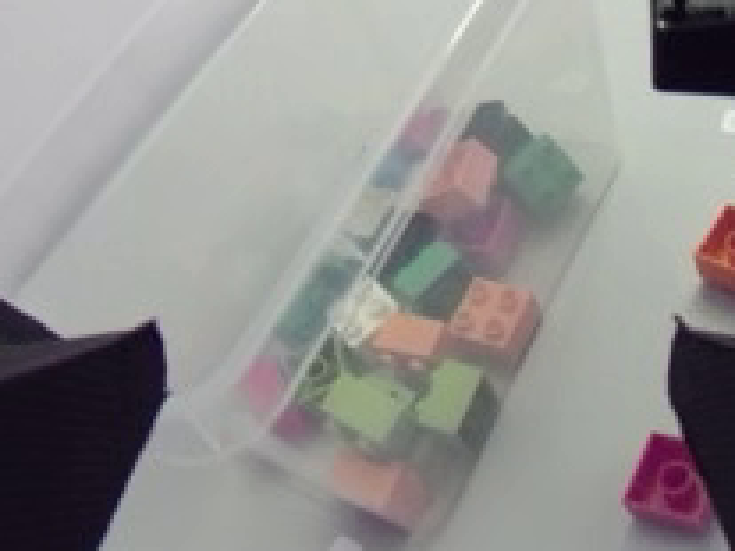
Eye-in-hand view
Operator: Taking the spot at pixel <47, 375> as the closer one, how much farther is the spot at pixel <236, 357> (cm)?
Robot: 12.9 centimeters
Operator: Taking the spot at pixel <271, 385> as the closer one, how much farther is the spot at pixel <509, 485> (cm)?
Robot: 13.4 centimeters
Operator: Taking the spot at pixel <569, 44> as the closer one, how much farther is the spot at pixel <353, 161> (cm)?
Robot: 13.1 centimeters
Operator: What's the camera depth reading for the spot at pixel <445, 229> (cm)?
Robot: 27.6 centimeters
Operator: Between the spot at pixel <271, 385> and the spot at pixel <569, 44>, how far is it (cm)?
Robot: 20.7 centimeters
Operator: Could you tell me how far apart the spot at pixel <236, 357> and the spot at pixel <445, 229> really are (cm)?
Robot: 10.1 centimeters
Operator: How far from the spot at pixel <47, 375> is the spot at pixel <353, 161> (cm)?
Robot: 39.0 centimeters
